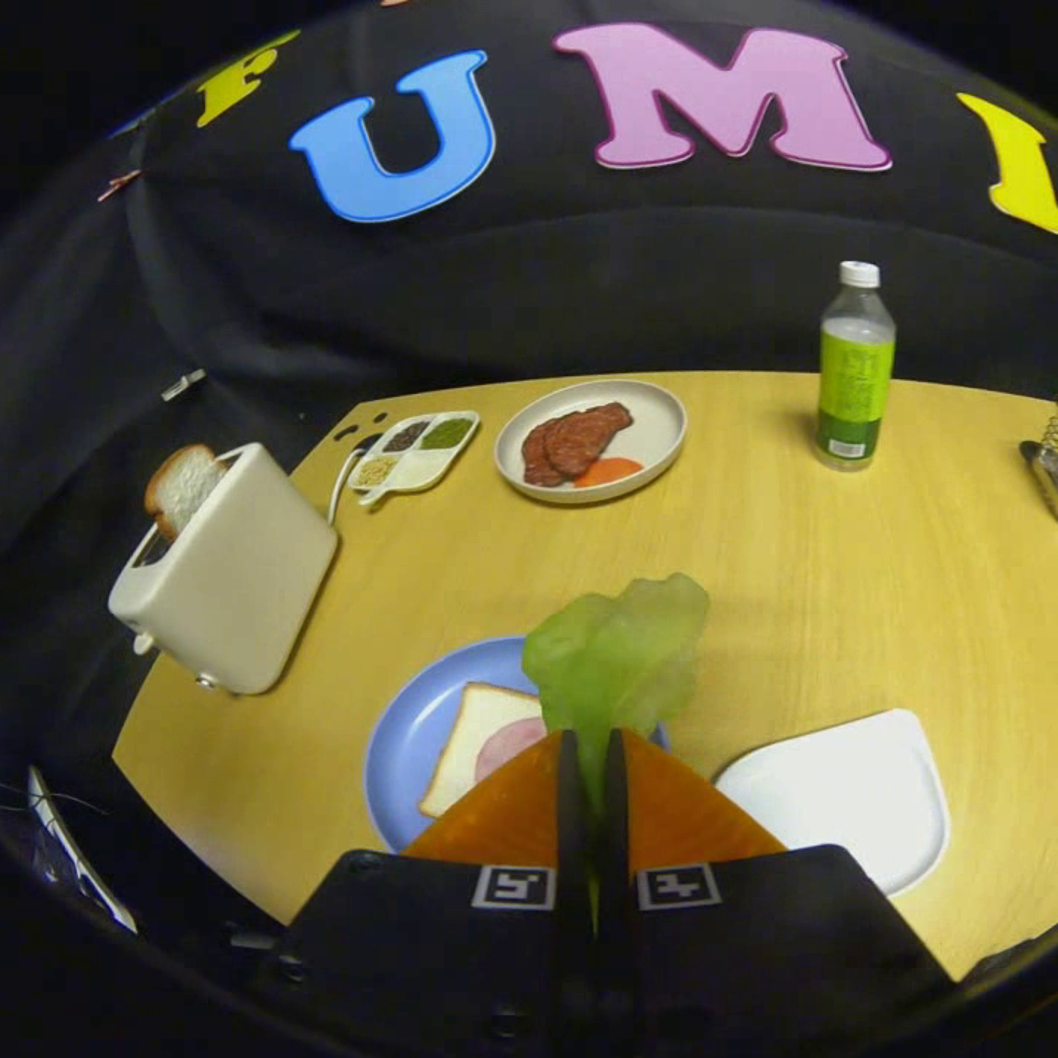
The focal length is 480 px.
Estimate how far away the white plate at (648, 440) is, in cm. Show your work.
Actual span ≈ 20.9 cm
Edges: (495, 463), (687, 420)
Span in pixels = √((687 − 495)² + (463 − 420)²) = 197 px
Depth = focal length × actual span / span in pixels = 480 × 20.9 / 197 = 50.9 cm
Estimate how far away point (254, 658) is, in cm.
33.5
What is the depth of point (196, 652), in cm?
28.5
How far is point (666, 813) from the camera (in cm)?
9.4
